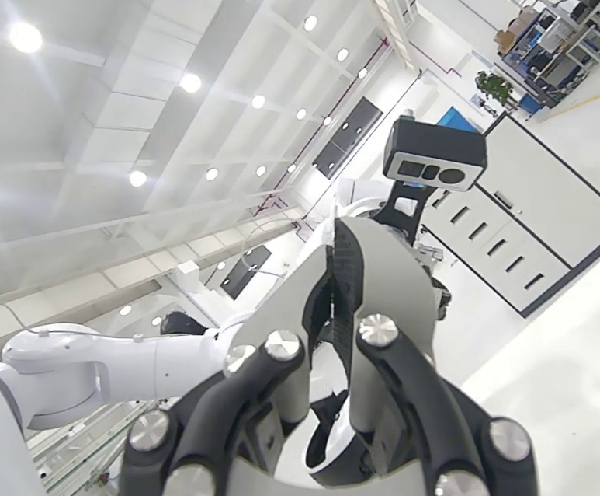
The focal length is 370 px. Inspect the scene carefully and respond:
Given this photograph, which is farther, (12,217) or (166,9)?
(12,217)

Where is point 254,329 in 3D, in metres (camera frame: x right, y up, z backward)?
(-0.011, -0.020, -0.096)

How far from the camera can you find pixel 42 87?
9.770 feet

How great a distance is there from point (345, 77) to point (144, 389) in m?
6.614

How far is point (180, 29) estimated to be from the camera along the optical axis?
3.309 metres

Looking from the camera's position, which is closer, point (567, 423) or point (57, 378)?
point (567, 423)

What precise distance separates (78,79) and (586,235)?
12.949 ft

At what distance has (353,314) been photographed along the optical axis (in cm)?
10.3

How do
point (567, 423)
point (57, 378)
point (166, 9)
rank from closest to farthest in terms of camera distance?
point (567, 423), point (57, 378), point (166, 9)

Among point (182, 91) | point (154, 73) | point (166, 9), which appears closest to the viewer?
point (166, 9)

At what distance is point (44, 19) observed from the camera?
8.651 ft

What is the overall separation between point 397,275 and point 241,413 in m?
0.054

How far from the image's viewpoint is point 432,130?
0.801 ft

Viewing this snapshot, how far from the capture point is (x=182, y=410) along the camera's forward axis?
78 mm

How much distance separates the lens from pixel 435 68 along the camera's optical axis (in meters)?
5.892

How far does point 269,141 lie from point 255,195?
97.4 centimetres

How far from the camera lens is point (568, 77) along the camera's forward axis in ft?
15.958

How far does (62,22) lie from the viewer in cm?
274.2

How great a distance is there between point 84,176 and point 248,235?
3.070 m

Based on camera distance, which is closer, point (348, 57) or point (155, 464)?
point (155, 464)

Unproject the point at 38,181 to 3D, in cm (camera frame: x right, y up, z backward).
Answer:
(-252.2, 64.8, -353.0)

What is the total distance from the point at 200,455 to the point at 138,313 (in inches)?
236.81

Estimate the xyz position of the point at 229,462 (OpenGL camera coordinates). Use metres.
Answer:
(-0.012, -0.037, -0.065)
